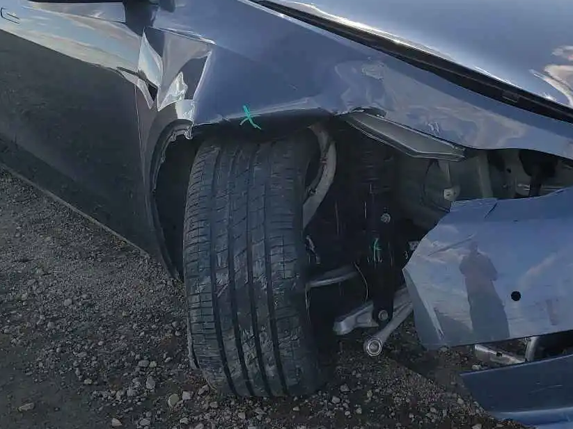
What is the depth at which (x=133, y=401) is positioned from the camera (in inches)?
101

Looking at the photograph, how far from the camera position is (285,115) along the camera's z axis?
202 centimetres

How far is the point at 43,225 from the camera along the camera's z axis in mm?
4024

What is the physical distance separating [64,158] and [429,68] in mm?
1691

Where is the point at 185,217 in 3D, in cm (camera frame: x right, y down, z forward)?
(-26, 1, 228)

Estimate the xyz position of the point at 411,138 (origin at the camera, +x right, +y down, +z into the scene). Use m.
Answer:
(0.28, -0.17, 1.89)

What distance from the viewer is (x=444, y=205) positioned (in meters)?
2.05

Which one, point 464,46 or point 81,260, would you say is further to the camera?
point 81,260

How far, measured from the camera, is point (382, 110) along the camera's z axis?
1.89 metres

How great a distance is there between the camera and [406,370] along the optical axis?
256cm

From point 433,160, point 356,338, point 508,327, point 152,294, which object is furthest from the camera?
point 152,294

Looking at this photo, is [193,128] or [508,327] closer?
[508,327]

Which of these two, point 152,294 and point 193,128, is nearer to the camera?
point 193,128

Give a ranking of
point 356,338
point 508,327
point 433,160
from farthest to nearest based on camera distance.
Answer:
point 356,338
point 433,160
point 508,327

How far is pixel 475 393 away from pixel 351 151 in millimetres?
685

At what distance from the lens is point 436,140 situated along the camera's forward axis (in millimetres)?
1840

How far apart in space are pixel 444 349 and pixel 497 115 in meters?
1.04

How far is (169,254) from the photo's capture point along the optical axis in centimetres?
262

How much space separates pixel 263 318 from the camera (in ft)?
7.12

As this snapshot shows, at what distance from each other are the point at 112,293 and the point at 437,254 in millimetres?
1800

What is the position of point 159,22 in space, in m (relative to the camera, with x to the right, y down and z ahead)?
(-0.36, -0.55, 2.42)

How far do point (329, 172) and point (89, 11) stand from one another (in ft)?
3.50

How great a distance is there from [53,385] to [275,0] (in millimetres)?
1377
